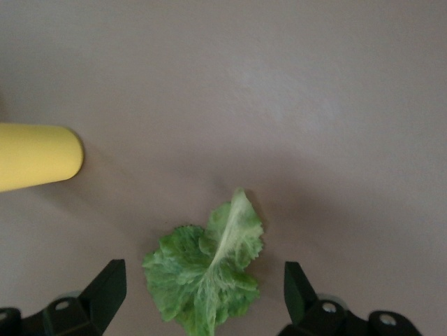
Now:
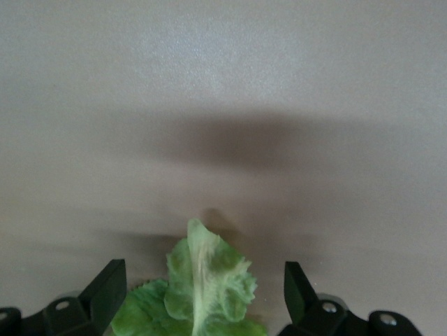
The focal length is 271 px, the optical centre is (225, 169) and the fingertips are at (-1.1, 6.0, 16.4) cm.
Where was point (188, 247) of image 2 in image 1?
[229, 206]
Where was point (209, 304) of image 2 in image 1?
[228, 248]
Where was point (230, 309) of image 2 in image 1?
[239, 258]
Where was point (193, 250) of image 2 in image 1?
[232, 207]
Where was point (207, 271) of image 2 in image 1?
[236, 224]
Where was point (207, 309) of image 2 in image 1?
[226, 252]
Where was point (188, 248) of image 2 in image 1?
[229, 206]
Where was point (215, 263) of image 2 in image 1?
[242, 220]
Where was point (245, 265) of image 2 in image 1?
[259, 230]
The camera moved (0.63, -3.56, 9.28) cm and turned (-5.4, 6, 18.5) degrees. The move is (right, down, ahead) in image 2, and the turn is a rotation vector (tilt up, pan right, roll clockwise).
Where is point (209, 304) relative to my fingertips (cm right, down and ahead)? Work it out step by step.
Match in image 1: (228, 248)
Lens distortion: small
Corrected for the turn = (228, 248) rotated by (5.4, -6, -18.5) degrees = (221, 221)
Disparity in y = 221 − 304 = -83 px
Pixels from centre = 221 − 169 = 52 px
Depth = (focal length × move down − pixels from centre × move ahead) ÷ disparity = (271 × (-3.56) − 52 × 9.28) ÷ (-83) = (-964.76 − 482.56) ÷ (-83) = -1447.32 ÷ (-83) = 17.4 cm
Right of the camera = (x − centre x) × depth ÷ focal length = (209 − 225) × 17.4 ÷ 271 = -1.0 cm
Down from the camera = (y − centre y) × depth ÷ focal length = (304 − 169) × 17.4 ÷ 271 = 8.7 cm
Offset = (right, down, depth) − fingertips = (-1.0, 8.7, 17.4) − (-1.1, 6.0, 16.4) = (0.1, 2.7, 1.0) cm
Between the fingers? no
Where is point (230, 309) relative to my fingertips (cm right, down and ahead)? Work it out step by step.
Match in image 1: (239, 258)
Lens distortion: small
Corrected for the turn = (239, 258) rotated by (5.4, -6, -18.5) degrees = (234, 226)
Disparity in y = 226 − 309 = -83 px
Pixels from centre = 226 − 169 = 57 px
Depth = (focal length × move down − pixels from centre × move ahead) ÷ disparity = (271 × (-3.56) − 57 × 9.28) ÷ (-83) = (-964.76 − 528.96) ÷ (-83) = -1493.72 ÷ (-83) = 18.0 cm
Right of the camera = (x − centre x) × depth ÷ focal length = (230 − 225) × 18.0 ÷ 271 = 0.3 cm
Down from the camera = (y − centre y) × depth ÷ focal length = (309 − 169) × 18.0 ÷ 271 = 9.3 cm
Offset = (right, down, depth) − fingertips = (0.3, 9.3, 18.0) − (-1.1, 6.0, 16.4) = (1.4, 3.3, 1.6) cm
Between the fingers? no
